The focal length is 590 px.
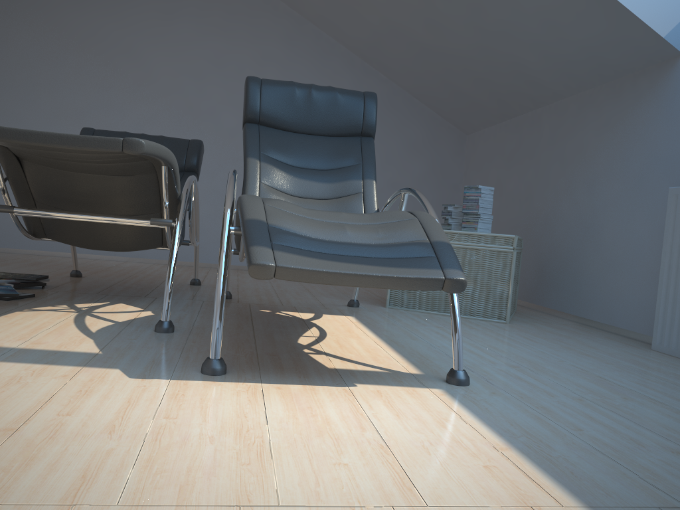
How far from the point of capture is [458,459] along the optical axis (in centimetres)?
122

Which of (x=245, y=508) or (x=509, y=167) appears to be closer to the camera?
(x=245, y=508)

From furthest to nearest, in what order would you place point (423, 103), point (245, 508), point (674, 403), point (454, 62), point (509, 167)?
point (423, 103), point (509, 167), point (454, 62), point (674, 403), point (245, 508)

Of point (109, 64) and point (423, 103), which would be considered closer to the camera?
point (109, 64)

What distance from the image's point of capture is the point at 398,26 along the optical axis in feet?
15.0

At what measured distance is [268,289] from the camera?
407cm

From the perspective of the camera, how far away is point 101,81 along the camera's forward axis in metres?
5.25

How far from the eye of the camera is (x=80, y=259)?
5133 mm

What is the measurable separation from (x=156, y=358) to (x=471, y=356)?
1.19 meters

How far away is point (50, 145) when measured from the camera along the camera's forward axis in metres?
1.87

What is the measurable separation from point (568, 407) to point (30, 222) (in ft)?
7.88

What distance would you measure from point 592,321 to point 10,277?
10.9ft

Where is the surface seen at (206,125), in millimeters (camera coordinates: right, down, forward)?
(-1233, -1196, 5426)

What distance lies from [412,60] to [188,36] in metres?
2.05

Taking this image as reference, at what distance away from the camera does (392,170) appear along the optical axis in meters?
5.75

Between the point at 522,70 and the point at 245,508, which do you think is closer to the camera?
the point at 245,508

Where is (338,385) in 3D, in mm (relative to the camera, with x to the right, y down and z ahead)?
(-5, 381, 1717)

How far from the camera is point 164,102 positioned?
5.35 metres

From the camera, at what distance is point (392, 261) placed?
173 cm

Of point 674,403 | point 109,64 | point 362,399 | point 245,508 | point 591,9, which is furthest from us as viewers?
point 109,64

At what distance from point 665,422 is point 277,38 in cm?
483

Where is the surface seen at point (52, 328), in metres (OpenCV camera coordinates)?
(-1.06, 0.27, 2.17)

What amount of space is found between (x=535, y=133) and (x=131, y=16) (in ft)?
12.0
